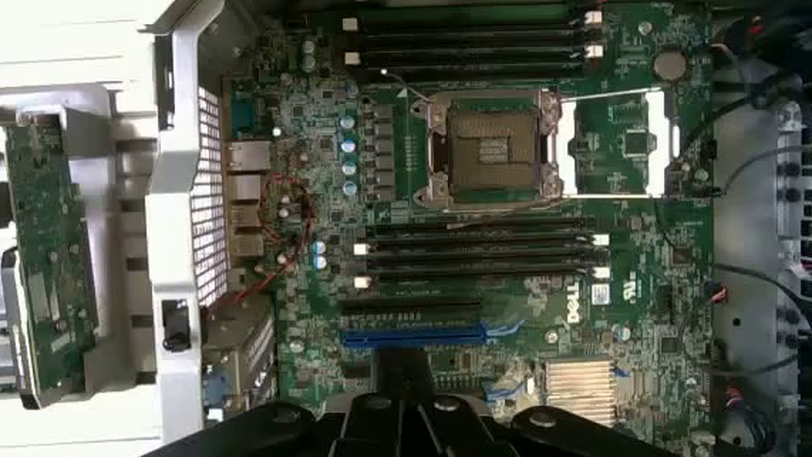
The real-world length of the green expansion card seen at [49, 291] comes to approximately 0.157 m.
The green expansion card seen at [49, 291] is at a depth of 0.318 m.
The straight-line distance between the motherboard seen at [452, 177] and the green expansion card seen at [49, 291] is 0.249 m.
